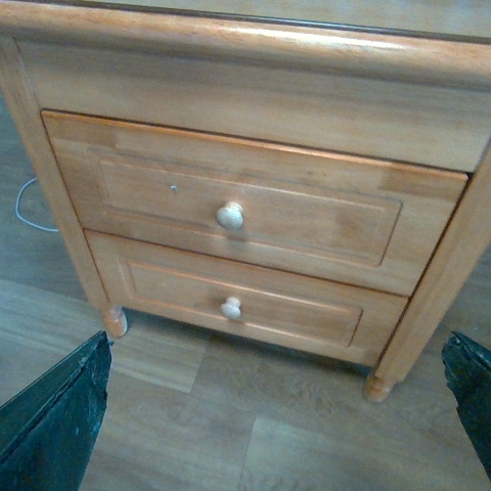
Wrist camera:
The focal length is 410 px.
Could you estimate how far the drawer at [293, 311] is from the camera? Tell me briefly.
The distance from the camera to the drawer at [293, 311] is 480 millimetres.
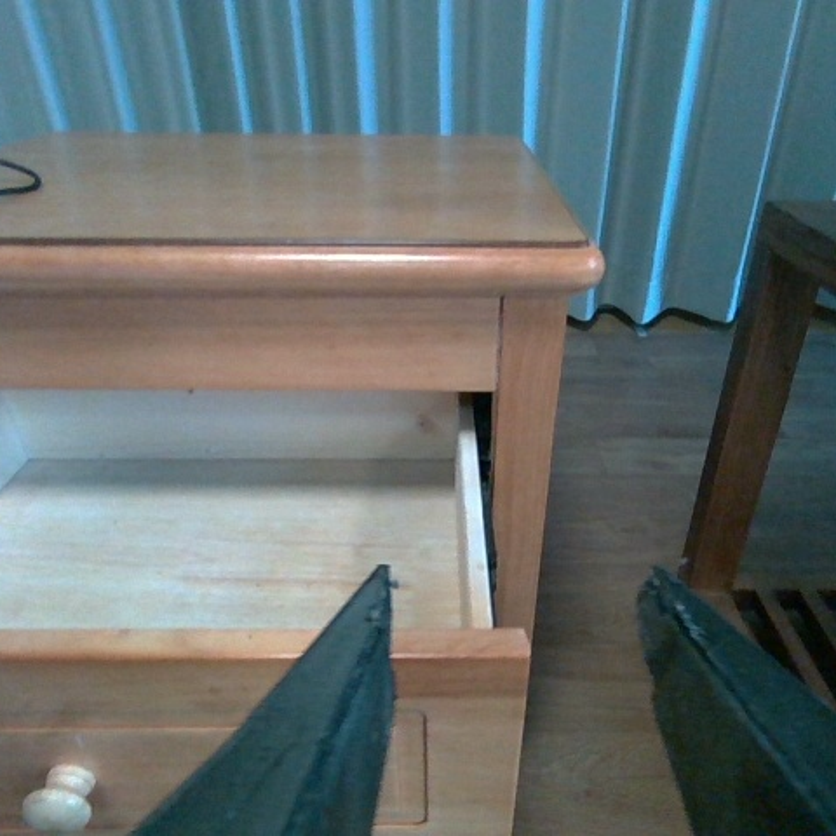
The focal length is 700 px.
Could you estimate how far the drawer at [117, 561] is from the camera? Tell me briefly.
The distance from the camera to the drawer at [117, 561] is 446 millimetres.
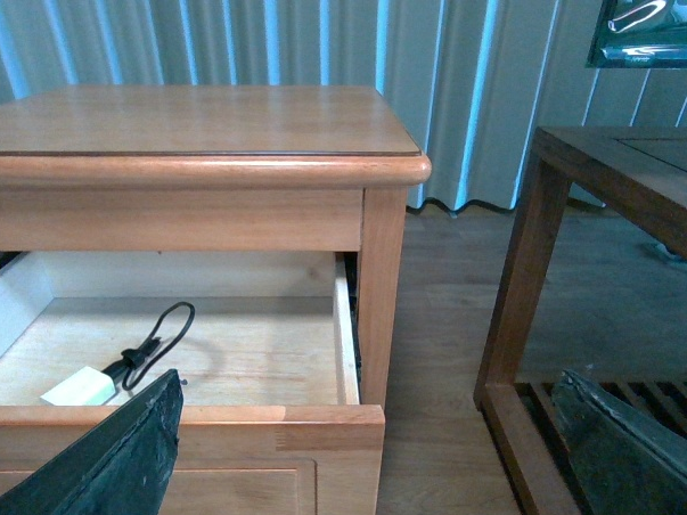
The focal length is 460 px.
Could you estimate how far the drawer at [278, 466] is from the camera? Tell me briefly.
The distance from the camera to the drawer at [278, 466] is 265 millimetres.
